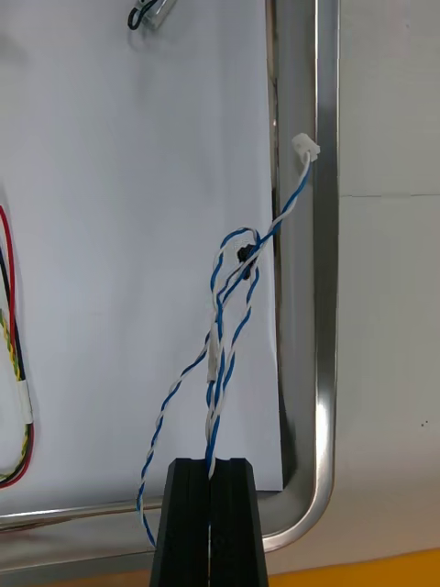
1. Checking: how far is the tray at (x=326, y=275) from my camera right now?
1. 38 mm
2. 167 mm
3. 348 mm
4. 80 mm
2
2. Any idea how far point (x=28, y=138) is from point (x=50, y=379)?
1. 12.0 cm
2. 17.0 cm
1
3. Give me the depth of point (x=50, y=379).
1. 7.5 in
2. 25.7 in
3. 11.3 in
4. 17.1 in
1
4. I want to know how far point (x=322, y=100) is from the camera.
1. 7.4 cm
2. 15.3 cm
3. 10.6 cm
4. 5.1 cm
2
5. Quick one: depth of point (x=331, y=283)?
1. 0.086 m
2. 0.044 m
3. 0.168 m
3
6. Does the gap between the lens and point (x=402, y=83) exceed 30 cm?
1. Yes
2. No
2
